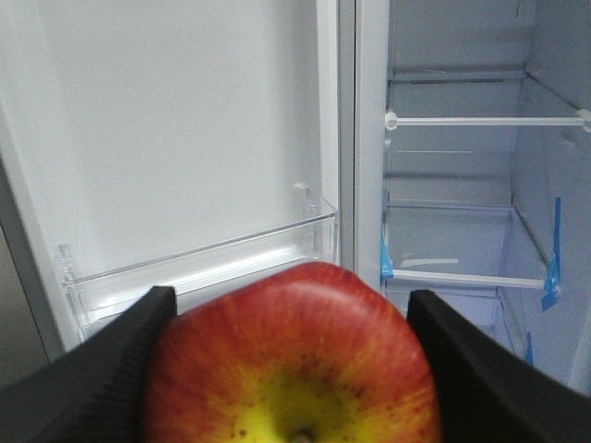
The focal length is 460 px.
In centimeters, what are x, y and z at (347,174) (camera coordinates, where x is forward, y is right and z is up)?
(55.3, 6.3, 3.8)

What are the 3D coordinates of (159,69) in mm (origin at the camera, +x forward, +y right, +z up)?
(415, -124, 124)

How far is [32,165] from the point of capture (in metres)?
0.38

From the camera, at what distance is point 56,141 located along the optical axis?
0.40m

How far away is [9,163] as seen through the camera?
35.6cm

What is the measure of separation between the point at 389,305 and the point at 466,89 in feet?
3.12

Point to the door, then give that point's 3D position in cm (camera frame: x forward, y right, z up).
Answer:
[184, 139], at (45.2, -11.1, 6.6)

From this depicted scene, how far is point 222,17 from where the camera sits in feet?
1.38

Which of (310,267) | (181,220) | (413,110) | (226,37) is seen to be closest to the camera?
(310,267)

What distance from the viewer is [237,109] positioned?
0.46m

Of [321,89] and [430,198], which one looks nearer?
[321,89]

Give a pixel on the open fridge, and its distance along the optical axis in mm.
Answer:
[462,184], 1056 mm

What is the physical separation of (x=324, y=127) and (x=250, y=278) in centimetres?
18.8

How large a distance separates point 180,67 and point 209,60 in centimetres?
2.8

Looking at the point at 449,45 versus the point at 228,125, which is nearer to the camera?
the point at 228,125

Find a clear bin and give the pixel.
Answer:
(204, 262)

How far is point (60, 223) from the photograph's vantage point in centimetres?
42.1

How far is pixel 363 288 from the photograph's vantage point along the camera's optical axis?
9.3cm

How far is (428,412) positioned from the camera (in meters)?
0.07

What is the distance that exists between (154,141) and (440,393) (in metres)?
0.41
